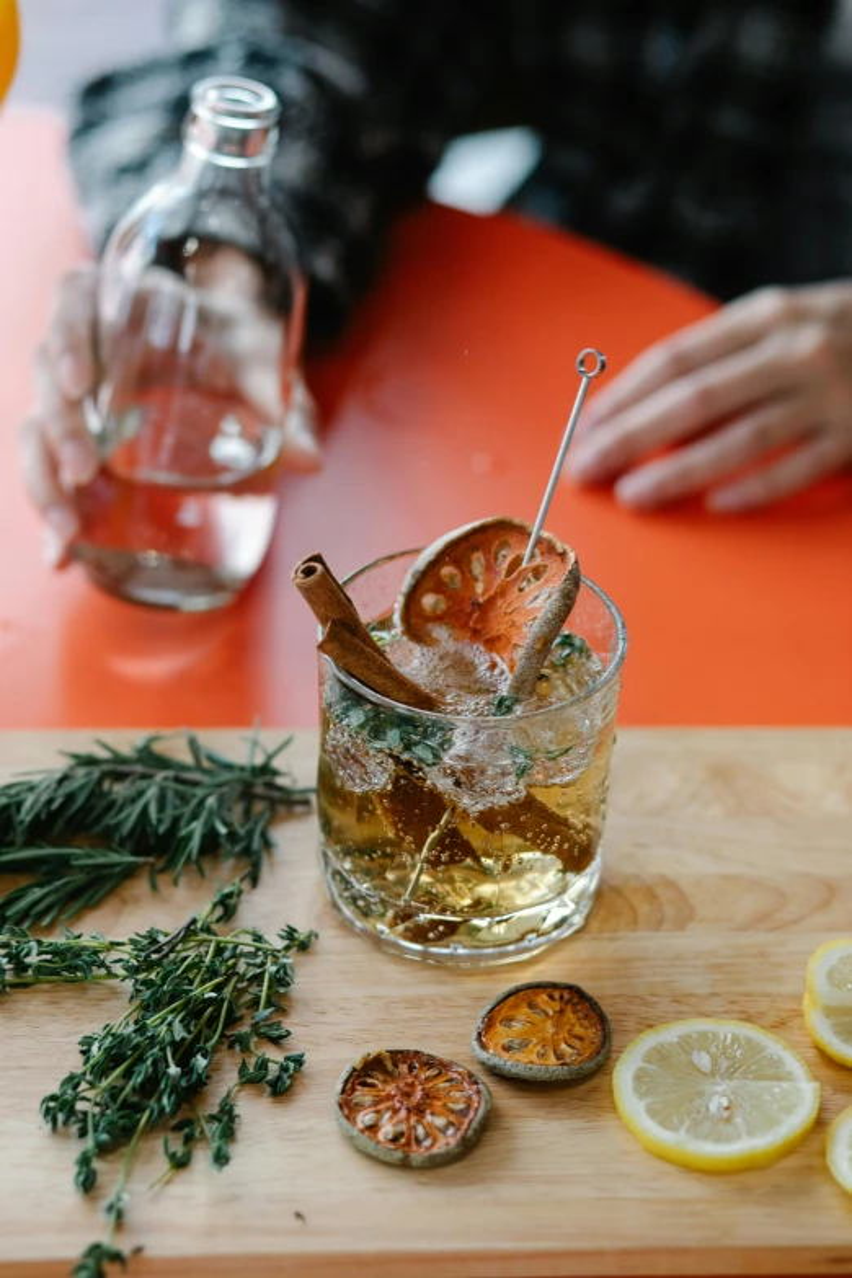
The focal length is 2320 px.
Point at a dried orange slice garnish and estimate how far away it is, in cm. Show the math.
Position in the image: (485, 586)
Endpoints: (397, 614), (575, 557)
Size in the image = sqrt((575 - 397)**2 + (614 - 557)**2) = 187 px
Physical size ~ 5.0 cm
Depth = focal length * physical size / size in the image = 2320 * 5.0 / 187 = 62.0 cm
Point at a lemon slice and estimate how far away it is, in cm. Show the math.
Position in the image: (715, 1094)
Endpoints: (612, 1081), (818, 1109)
Size in the image = sqrt((818 - 612)**2 + (1109 - 1081)**2) = 208 px
Physical size ~ 5.1 cm
Depth = focal length * physical size / size in the image = 2320 * 5.1 / 208 = 56.9 cm
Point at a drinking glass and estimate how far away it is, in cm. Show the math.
Position in the image: (465, 802)
Endpoints: (436, 962), (583, 580)
Size in the image = sqrt((583 - 436)**2 + (962 - 580)**2) = 409 px
Physical size ~ 10.6 cm
Depth = focal length * physical size / size in the image = 2320 * 10.6 / 409 = 60.1 cm
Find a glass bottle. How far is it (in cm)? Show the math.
Position in the image: (193, 366)
Endpoints: (164, 606), (232, 77)
Size in the image = sqrt((232 - 164)**2 + (606 - 77)**2) = 533 px
Physical size ~ 17.5 cm
Depth = focal length * physical size / size in the image = 2320 * 17.5 / 533 = 76.2 cm
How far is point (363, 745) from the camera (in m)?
0.593
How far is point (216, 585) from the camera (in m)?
0.763
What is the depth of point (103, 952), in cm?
60.3
